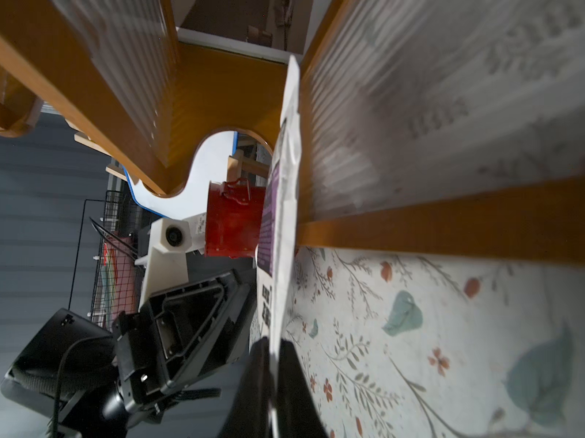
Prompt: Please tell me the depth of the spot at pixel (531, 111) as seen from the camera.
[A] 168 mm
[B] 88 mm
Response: B

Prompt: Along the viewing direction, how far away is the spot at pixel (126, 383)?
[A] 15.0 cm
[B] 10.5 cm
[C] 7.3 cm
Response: A

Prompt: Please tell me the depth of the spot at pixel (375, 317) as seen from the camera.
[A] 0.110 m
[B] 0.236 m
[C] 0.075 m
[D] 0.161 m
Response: D

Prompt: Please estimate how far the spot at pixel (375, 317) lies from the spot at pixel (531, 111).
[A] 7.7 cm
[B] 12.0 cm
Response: B

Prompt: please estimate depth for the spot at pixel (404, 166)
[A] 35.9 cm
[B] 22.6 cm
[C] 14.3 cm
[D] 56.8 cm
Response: C

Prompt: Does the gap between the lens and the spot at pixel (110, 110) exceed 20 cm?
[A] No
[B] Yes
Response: A

